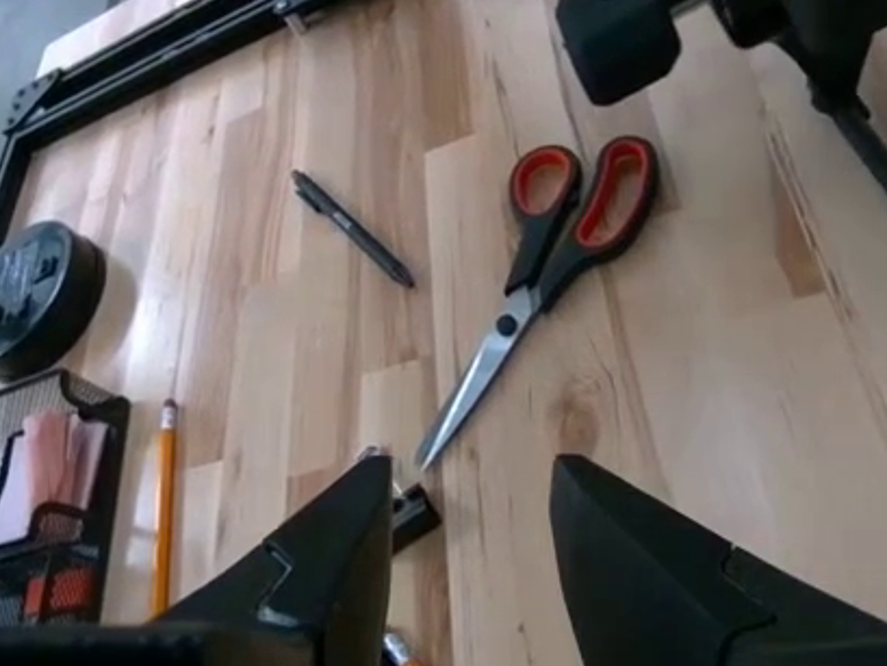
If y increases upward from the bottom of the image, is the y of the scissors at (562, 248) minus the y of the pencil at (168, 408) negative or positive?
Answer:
positive
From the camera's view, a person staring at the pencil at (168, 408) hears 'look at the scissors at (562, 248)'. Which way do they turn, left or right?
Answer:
right
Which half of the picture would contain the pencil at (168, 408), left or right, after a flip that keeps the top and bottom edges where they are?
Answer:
right
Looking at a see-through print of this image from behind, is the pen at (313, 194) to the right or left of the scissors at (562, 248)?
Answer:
right
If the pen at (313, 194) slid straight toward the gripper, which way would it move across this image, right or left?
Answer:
right
